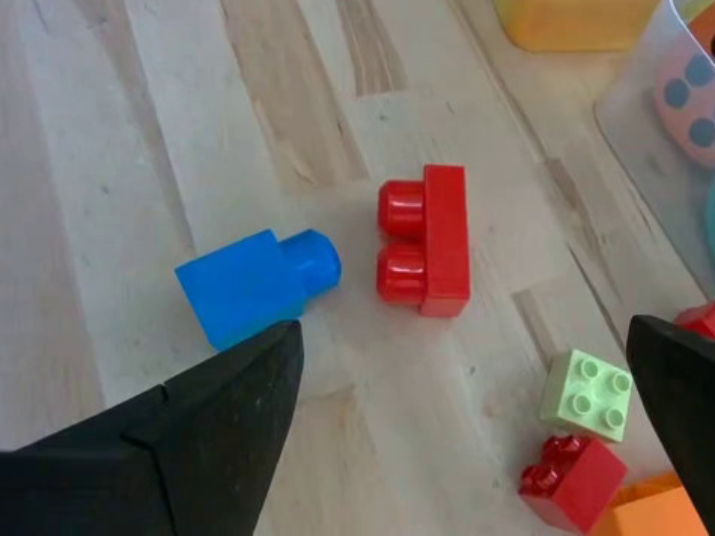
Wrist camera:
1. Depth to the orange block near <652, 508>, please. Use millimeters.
The orange block near <652, 508> sits about 190 mm away.
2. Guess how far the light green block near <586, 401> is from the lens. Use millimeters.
Depth: 208 mm.
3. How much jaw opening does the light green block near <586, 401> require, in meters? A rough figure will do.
Probably around 0.04 m.
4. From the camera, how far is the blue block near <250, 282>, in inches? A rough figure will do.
Roughly 7 in.
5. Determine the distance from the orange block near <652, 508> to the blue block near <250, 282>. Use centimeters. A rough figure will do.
Close to 18 cm.
